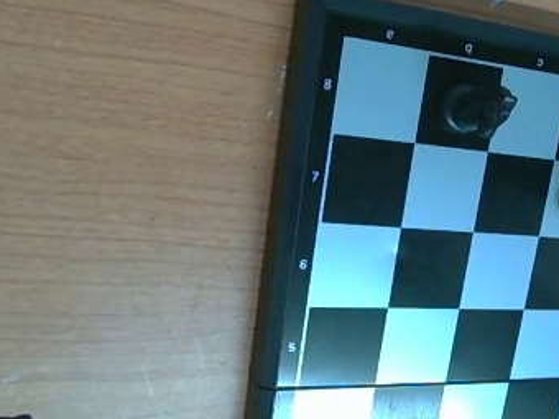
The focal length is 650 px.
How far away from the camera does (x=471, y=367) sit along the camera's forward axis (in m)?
0.26

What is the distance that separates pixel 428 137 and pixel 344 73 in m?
0.04

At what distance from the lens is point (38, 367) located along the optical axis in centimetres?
22.9

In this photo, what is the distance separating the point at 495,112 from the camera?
0.21 metres

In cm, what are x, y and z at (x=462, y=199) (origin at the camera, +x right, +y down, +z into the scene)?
(7.0, -0.4, 24.1)

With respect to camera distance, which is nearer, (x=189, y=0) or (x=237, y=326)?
(x=189, y=0)

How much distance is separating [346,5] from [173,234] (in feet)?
0.32

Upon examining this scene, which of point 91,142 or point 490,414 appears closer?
point 91,142

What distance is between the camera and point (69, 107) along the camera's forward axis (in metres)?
0.21

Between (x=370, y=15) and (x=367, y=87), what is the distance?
0.02 metres

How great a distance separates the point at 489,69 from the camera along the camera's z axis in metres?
0.23

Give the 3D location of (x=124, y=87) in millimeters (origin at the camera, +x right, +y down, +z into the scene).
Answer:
(-51, -40, 217)

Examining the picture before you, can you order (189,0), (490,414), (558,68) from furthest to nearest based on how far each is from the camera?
(490,414) → (558,68) → (189,0)

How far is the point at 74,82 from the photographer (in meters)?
0.21

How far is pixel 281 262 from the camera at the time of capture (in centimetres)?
22.9

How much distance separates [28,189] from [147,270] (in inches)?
1.86

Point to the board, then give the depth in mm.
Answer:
[355,296], 238 mm

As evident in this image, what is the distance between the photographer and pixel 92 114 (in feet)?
0.71
